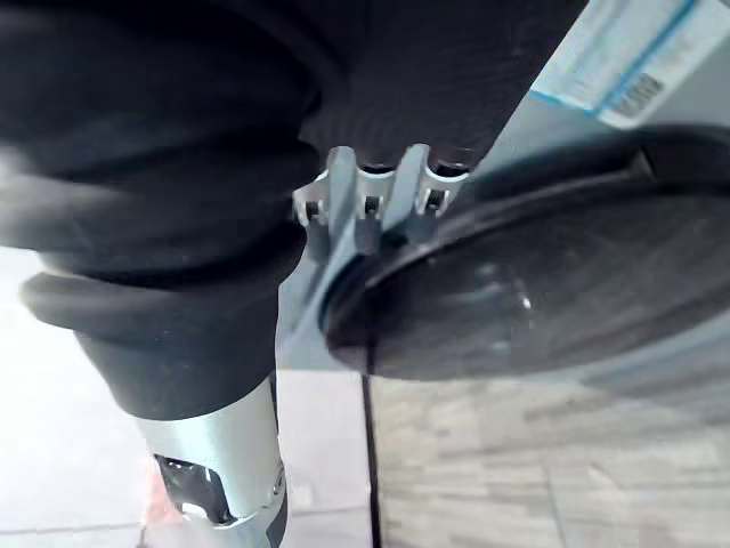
range to pixel (534, 158): 0.21 meters
range to pixel (324, 88): 0.06 meters
depth at pixel (582, 249): 0.26 meters
pixel (521, 34) z distance from camera: 0.06 meters
pixel (672, 110) vs pixel (207, 209) depth delta: 0.15 meters
